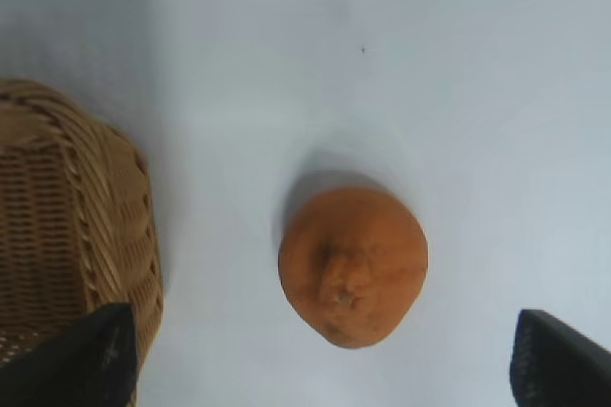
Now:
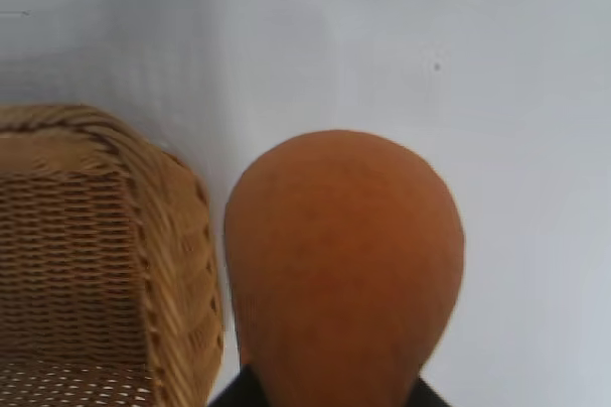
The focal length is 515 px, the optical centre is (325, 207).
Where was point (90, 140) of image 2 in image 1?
[31, 112]
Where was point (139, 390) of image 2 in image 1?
hidden
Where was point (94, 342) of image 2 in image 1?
[31, 309]
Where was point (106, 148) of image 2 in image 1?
[47, 119]
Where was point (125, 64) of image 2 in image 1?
[62, 41]
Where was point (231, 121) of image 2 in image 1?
[166, 98]
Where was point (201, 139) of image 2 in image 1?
[138, 115]
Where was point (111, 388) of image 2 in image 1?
hidden
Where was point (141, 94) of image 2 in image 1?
[78, 70]
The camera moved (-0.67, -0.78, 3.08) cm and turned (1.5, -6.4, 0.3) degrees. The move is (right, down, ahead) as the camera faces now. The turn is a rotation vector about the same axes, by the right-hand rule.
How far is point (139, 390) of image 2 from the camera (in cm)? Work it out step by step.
Same point in image 1: hidden, so can't triangulate
Estimated depth: about 31.5 cm
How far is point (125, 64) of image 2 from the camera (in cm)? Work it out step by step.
Same point in image 1: (62, 41)
Lens distortion: small
Without the rotation = (62, 41) rotated by (-1.5, 6.4, -0.3) degrees = (132, 65)
Disparity in x = 132 - 125 = 7 px, too small to triangulate
Estimated depth: about 30.3 cm
